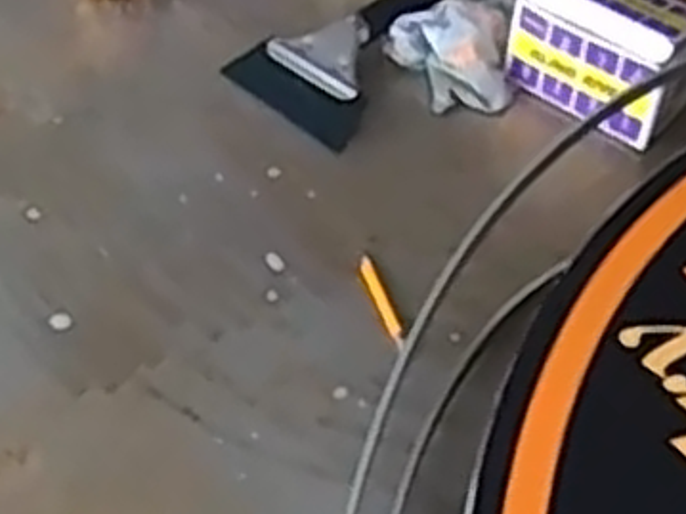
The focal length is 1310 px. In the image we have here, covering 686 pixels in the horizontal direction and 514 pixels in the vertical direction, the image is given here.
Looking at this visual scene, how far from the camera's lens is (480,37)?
992 millimetres

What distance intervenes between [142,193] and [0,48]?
0.665 feet

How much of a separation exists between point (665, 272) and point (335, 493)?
238 mm

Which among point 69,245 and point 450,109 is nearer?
point 69,245

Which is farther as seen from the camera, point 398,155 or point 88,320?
point 398,155

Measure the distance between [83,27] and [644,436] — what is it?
0.62 metres

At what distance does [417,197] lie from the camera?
2.998 feet

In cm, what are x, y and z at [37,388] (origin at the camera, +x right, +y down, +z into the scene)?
(-18.0, 7.7, 80.4)

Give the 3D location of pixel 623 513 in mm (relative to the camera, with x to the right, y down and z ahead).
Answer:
(123, 112, 582)

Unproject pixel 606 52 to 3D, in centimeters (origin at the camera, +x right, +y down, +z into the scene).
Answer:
(19.3, -15.0, 94.6)

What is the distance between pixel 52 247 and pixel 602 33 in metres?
0.42

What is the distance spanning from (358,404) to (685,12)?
0.40m

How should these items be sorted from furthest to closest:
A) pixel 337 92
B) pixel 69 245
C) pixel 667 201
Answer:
pixel 337 92 > pixel 69 245 > pixel 667 201

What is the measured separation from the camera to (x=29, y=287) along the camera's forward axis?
863 millimetres

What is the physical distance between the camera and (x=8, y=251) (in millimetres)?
884

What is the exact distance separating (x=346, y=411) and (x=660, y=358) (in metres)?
0.24

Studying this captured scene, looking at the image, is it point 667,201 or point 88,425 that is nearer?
point 667,201

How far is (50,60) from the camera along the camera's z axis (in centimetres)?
101.2

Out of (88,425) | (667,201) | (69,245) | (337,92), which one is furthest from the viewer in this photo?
(337,92)

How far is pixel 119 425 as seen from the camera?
794 millimetres

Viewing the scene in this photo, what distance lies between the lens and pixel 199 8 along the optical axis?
1.10 meters

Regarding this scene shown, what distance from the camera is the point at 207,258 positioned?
88.4cm

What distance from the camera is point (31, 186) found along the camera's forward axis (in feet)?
3.04
